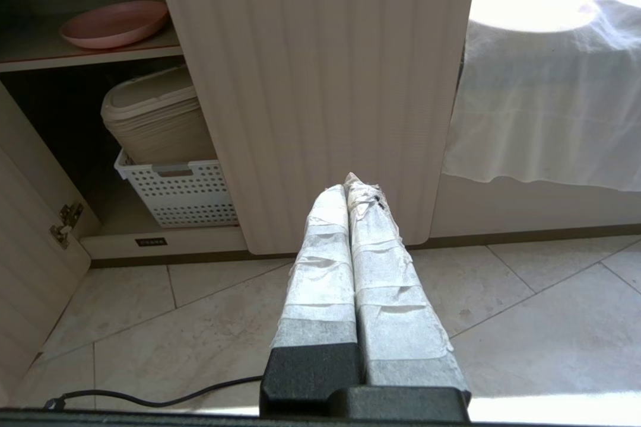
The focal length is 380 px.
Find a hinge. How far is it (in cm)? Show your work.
Pixel: (69, 214)
Endpoints: (57, 241), (73, 204)
Span in the image = sqrt((73 - 57)**2 + (241 - 204)**2) = 40 px
Physical span ~ 9.2 cm
Distance = focal length * physical span / span in the image = 380 * 9.2 / 40 = 87.4 cm
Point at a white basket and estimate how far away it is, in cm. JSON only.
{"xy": [180, 188], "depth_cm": 82.7}
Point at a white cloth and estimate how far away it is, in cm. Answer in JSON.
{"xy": [573, 116], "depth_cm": 63.6}
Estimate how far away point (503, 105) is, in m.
0.62
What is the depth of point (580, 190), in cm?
76.8
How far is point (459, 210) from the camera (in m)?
0.80
